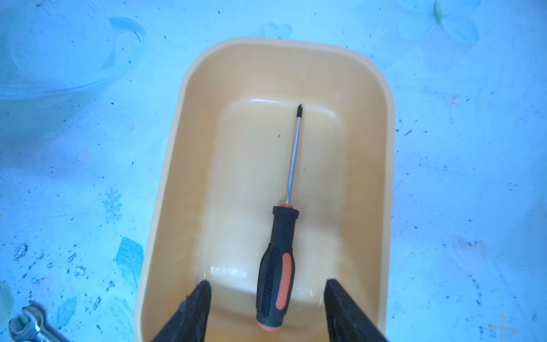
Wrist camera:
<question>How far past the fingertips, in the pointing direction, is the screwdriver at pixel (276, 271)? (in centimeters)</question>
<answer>5.0 cm</answer>
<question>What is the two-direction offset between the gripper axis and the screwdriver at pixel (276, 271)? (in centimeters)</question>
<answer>0.8 cm to the right, 5.0 cm down</answer>
